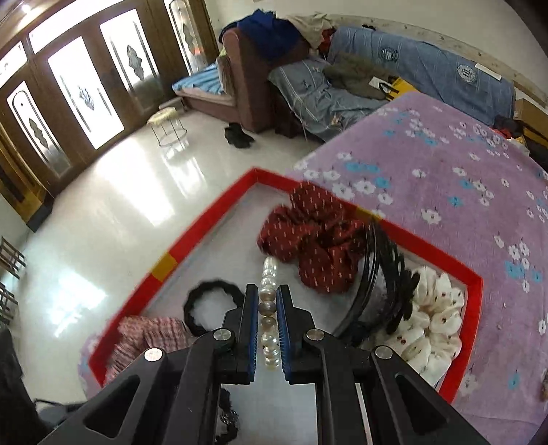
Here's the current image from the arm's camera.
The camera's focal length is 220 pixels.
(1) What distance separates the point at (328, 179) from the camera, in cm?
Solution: 25.4
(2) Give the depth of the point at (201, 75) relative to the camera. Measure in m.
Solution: 2.204
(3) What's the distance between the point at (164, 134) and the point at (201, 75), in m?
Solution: 0.885
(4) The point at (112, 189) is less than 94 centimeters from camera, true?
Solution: no
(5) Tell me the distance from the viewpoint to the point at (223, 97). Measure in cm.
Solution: 165.4
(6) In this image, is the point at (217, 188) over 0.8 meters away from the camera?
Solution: yes
